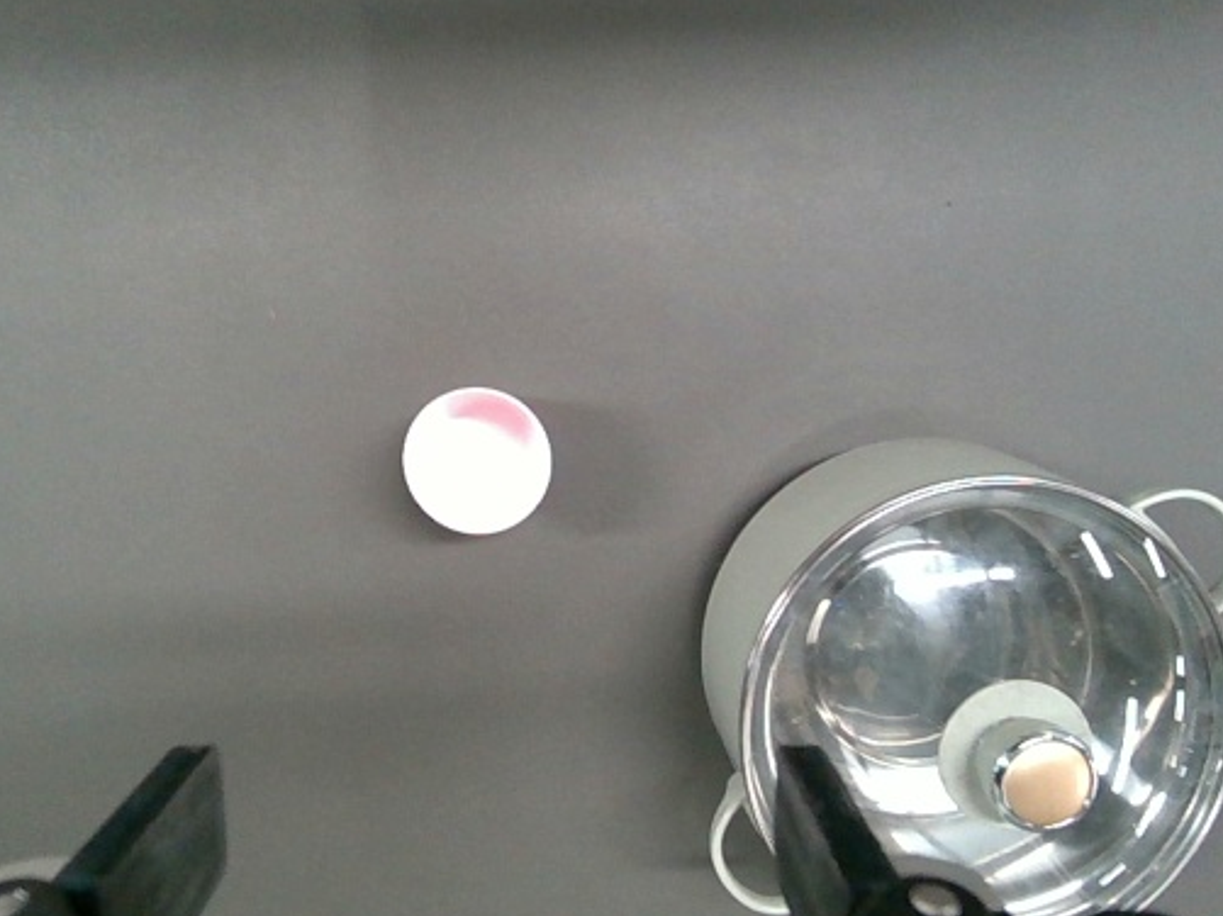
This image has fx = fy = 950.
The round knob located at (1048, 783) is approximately 4.2 centimetres in width.
